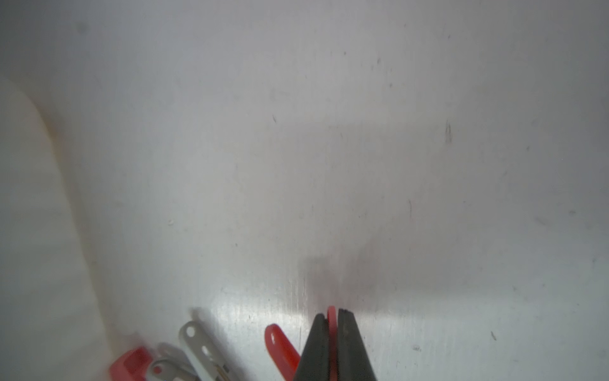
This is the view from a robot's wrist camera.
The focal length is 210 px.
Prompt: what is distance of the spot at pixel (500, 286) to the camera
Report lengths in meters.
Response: 0.111 meters

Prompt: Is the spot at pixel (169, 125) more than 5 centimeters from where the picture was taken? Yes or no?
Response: yes

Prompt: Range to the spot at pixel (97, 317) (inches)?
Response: 4.3 inches

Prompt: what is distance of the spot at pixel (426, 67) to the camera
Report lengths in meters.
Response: 0.102 meters

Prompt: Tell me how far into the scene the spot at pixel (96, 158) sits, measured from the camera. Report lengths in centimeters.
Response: 10.4 centimeters

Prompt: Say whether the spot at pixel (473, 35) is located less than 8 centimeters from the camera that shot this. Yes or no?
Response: no

